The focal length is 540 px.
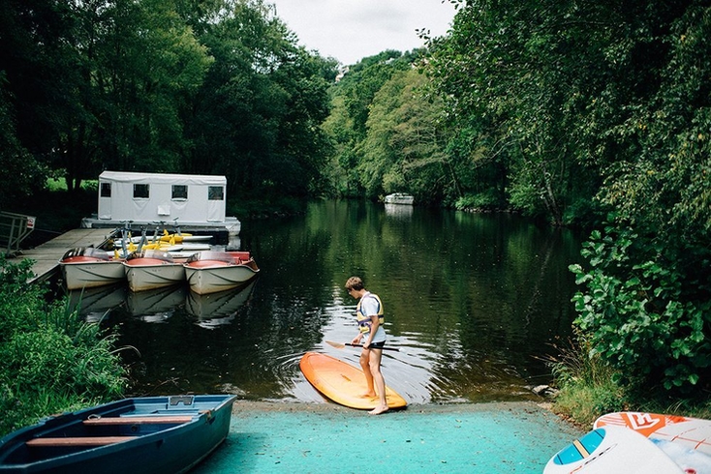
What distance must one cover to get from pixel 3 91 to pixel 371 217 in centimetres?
3689

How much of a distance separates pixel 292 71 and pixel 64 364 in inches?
1798

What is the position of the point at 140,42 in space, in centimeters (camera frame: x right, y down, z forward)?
(-1233, -1122, 3102)

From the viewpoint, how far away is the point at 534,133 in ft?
31.9

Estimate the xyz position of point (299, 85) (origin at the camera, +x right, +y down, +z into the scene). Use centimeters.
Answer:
(-518, -1410, 5019)

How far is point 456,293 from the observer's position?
17.8m

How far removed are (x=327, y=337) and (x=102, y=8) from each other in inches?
1025

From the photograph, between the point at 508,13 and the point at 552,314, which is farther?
the point at 552,314

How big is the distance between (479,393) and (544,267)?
587 inches

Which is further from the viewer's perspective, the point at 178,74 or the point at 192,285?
the point at 178,74

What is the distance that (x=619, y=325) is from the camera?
6.28 m

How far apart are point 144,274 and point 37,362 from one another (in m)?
9.97

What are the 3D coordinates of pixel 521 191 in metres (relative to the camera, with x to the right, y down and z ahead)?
(14.33, -3.97, 46.56)

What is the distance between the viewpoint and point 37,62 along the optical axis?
20.5 m

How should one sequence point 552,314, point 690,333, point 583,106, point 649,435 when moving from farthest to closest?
point 552,314 > point 583,106 > point 690,333 > point 649,435

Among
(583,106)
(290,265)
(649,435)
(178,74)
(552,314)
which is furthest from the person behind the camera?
(178,74)

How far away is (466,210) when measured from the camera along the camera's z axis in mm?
60844

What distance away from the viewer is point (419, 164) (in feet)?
192

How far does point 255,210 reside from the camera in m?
44.8

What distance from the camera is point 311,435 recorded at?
20.5ft

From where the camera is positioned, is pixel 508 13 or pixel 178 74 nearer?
pixel 508 13

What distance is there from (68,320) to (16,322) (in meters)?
0.80

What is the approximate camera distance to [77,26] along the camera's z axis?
27.7 metres
